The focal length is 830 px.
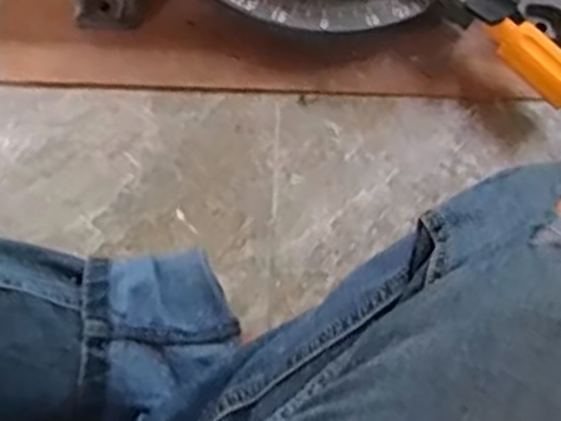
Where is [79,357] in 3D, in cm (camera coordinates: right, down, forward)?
(-14.2, 10.2, 59.6)

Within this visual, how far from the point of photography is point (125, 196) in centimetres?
74.6

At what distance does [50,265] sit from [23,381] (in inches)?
3.61

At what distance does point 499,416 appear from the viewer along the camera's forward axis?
0.450 meters

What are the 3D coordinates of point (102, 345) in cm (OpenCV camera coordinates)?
(-12.7, 9.4, 60.3)

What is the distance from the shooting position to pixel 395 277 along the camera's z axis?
1.709ft

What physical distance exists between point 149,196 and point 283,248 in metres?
0.129

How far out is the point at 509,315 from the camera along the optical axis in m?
0.464

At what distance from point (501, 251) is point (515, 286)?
23 millimetres

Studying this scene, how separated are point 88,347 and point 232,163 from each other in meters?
0.228

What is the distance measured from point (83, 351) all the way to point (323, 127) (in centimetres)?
29.8

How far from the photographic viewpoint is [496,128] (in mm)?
764

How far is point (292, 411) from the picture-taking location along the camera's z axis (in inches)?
19.14

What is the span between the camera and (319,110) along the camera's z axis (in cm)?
76.4

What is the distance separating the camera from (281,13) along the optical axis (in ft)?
2.380

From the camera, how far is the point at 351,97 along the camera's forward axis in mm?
767

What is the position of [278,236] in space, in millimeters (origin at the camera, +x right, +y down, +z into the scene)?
(-2, 21, 737)
